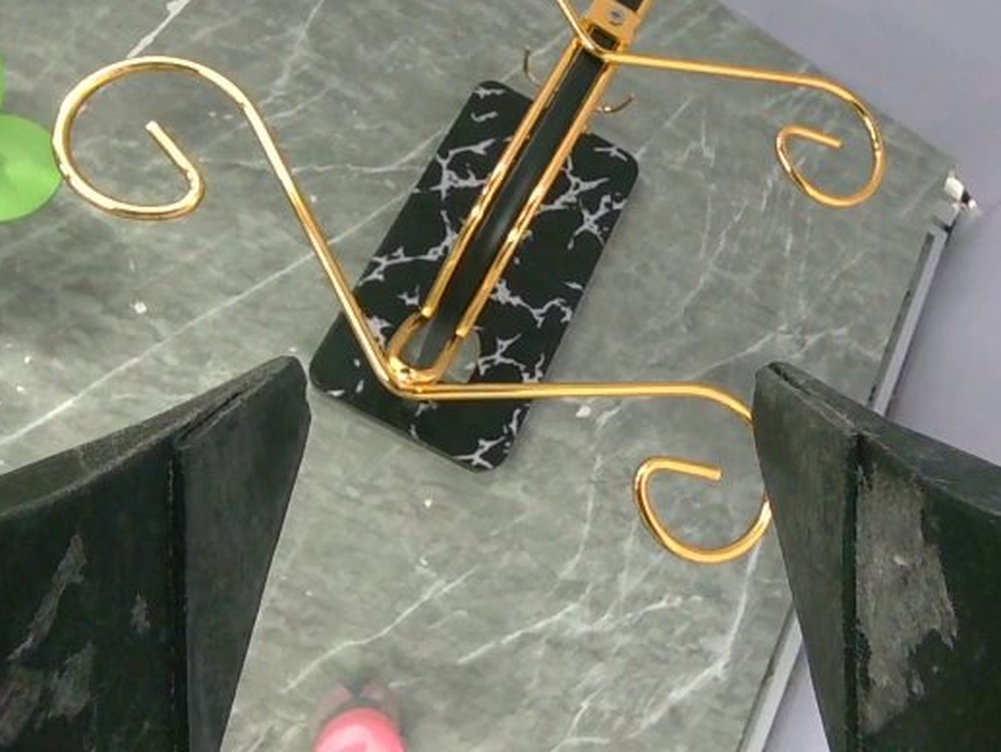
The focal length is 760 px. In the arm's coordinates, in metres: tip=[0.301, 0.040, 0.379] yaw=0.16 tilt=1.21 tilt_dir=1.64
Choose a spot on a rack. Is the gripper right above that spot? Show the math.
Rack: at (565, 115)
Spot straight below the gripper: (417, 479)
Offset right in the image ≈ 0.028 m
Offset up in the image ≈ 0.114 m
Image right, in the arm's axes = (cos(yaw), sin(yaw)) = (cos(0.16), sin(0.16)) = (0.987, 0.159)
Image up, in the arm's axes = (-sin(yaw), cos(yaw)) = (-0.159, 0.987)
Move = offset right · image right + offset up · image up = 0.028 · (0.987, 0.159) + 0.114 · (-0.159, 0.987) = (0.010, 0.117) m
Target = tip + move = (0.301, 0.040) + (0.010, 0.117) = (0.311, 0.157) m
Length of the move = √(0.010² + 0.117²) = 0.117 m
Lined up (within 0.02 m)? 0.117 ≥ 0.02, so no
